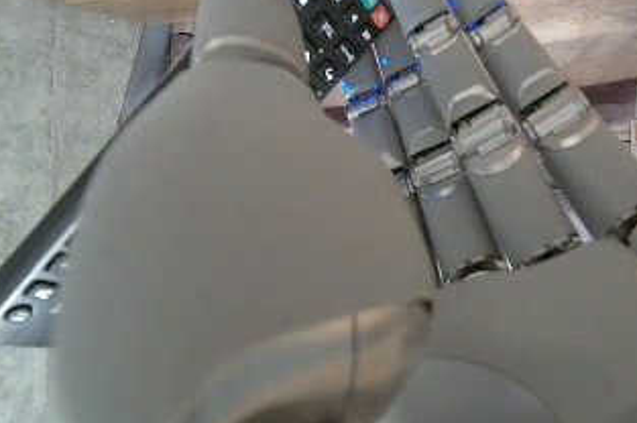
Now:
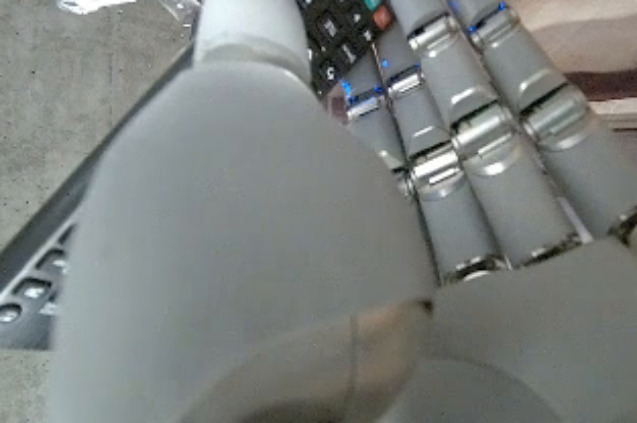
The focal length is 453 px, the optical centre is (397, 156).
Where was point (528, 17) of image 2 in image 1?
hidden
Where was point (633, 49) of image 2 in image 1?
hidden
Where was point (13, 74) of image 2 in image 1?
out of view
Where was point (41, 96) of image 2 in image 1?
out of view
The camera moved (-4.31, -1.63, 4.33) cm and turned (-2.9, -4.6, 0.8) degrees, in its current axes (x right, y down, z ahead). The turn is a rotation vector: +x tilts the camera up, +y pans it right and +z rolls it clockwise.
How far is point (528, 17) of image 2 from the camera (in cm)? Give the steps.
Same point in image 1: hidden, so can't triangulate
Depth by eye ≈ 59.6 cm
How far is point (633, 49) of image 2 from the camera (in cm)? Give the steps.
Same point in image 1: hidden, so can't triangulate
Depth by eye ≈ 52.2 cm
